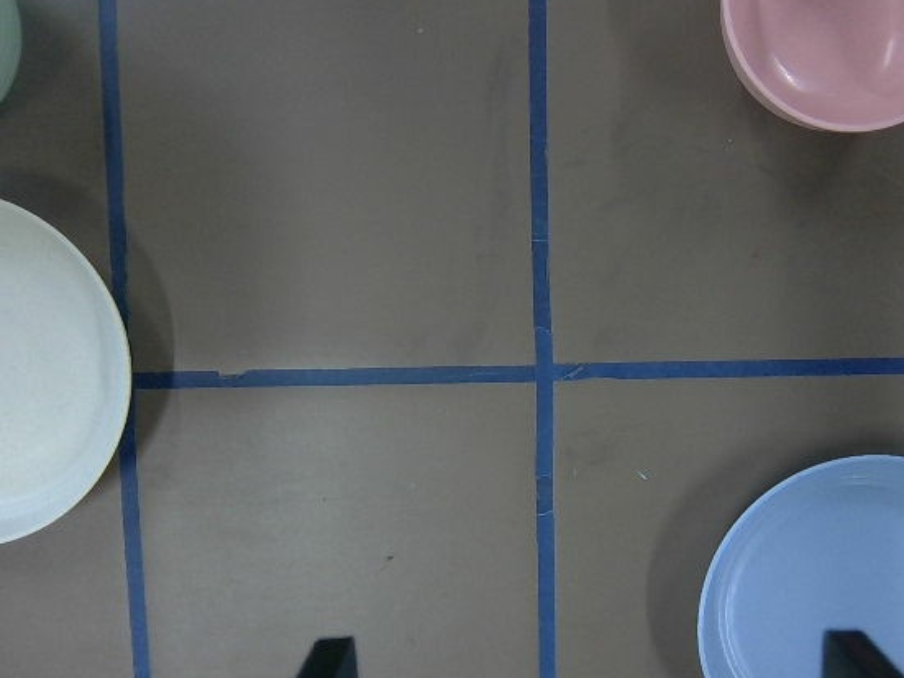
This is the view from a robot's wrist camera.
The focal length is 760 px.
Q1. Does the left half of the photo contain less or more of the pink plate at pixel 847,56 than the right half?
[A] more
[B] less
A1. B

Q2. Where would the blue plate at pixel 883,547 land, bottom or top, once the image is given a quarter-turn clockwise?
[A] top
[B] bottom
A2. B

